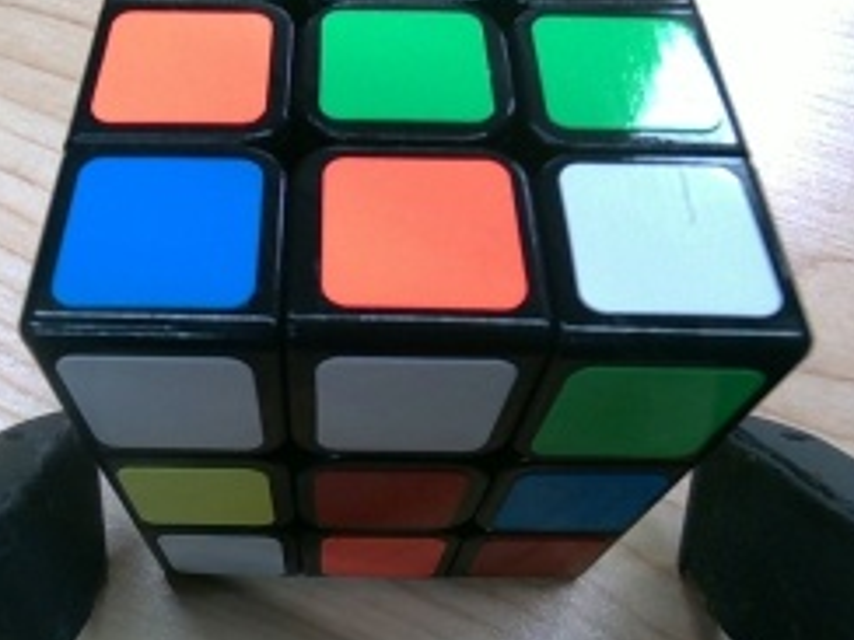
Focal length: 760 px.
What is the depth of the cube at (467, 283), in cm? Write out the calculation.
Physical size ~ 5.0 cm
Opposite edges: (33, 283), (789, 283)
Size in the image = 789 - 33 = 756 px
Depth = focal length * physical size / size in the image = 760 * 5.0 / 756 = 5.0 cm
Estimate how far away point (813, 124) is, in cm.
14.4
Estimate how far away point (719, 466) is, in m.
0.084
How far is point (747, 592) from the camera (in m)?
0.081
